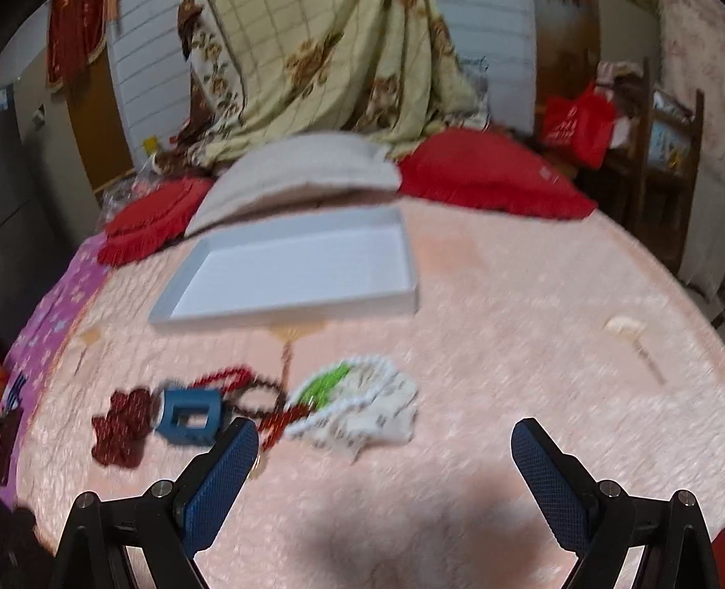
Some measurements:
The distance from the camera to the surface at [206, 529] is 5.8 cm.
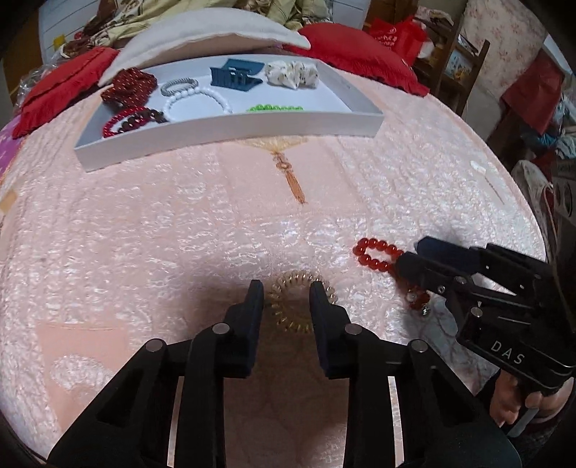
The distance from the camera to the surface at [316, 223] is 15.8 cm.
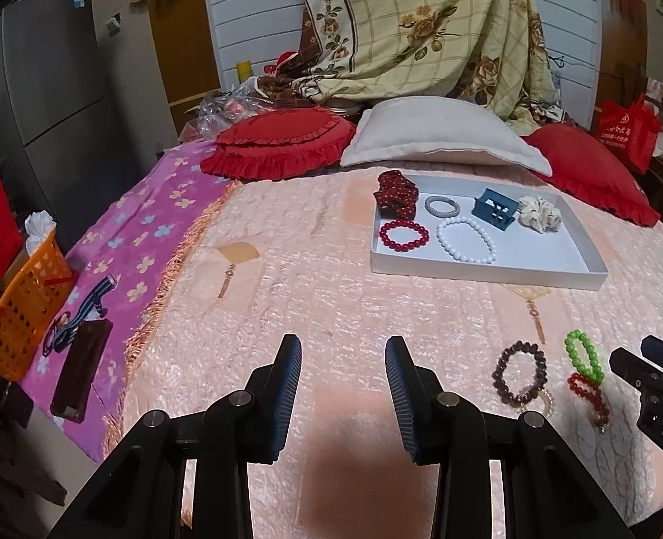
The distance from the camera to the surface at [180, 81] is 108.0 cm.
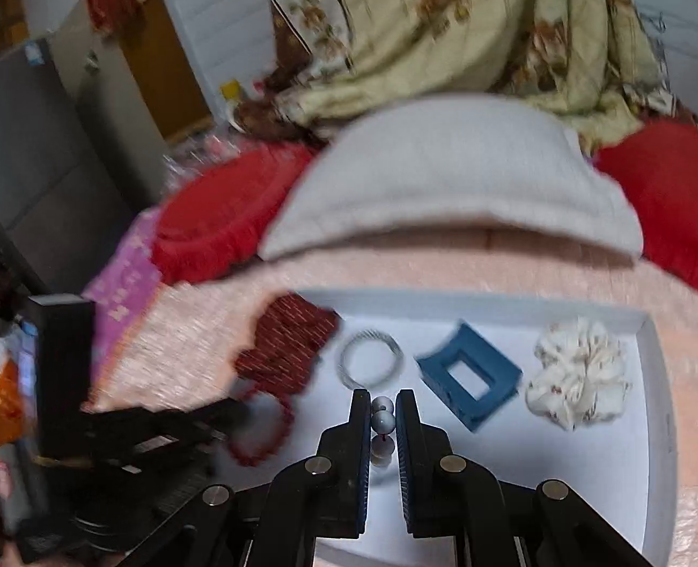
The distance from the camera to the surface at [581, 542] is 3.8 cm.
